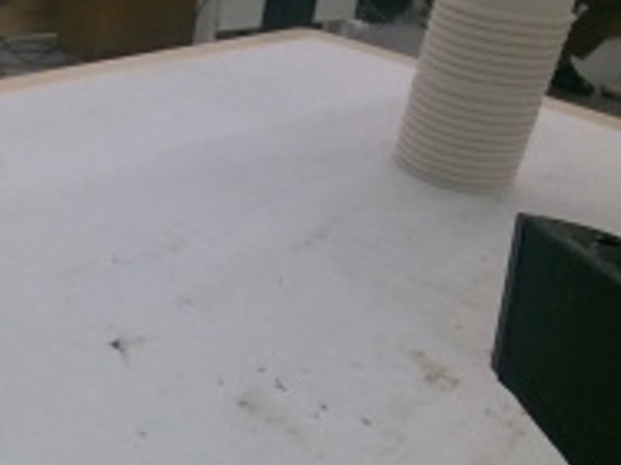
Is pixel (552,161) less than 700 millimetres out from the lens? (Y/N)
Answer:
Y
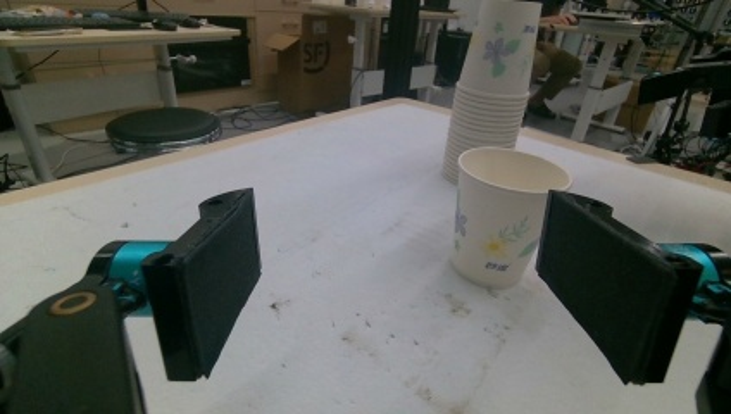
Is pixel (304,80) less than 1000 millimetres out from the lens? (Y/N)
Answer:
N
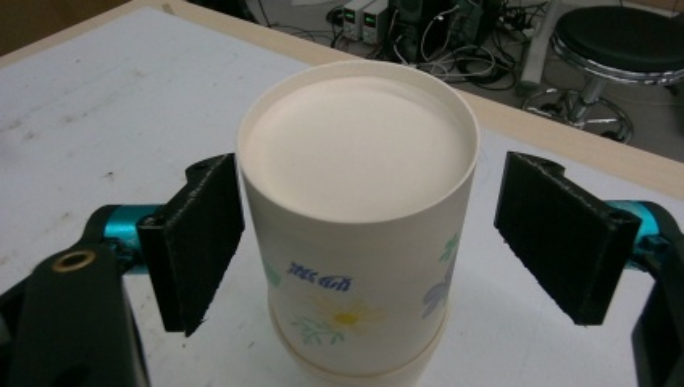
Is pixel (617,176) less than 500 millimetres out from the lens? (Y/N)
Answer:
Y
